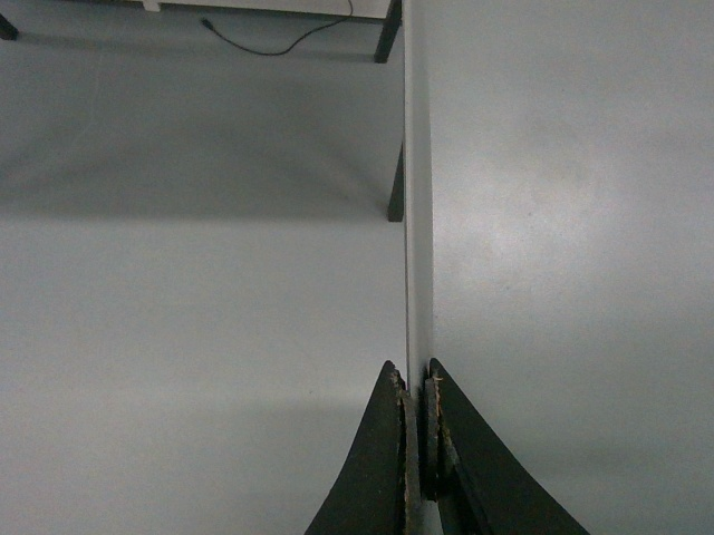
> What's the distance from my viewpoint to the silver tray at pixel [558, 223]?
120 millimetres
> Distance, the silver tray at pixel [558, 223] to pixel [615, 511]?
72 millimetres
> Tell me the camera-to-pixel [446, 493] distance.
79 millimetres
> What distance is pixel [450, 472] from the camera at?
75 millimetres
